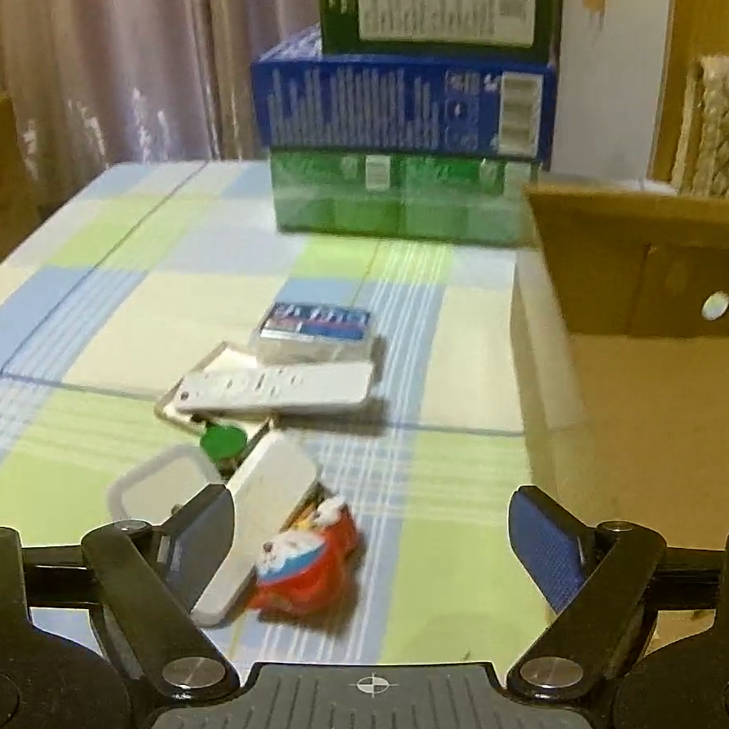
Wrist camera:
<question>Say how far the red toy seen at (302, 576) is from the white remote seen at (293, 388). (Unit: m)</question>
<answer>0.154 metres</answer>
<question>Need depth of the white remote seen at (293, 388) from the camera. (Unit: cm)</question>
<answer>40.4 centimetres</answer>
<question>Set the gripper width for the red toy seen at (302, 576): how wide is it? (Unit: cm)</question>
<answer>4.2 centimetres</answer>
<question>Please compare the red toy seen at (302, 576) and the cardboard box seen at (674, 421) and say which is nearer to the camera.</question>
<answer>the red toy</answer>
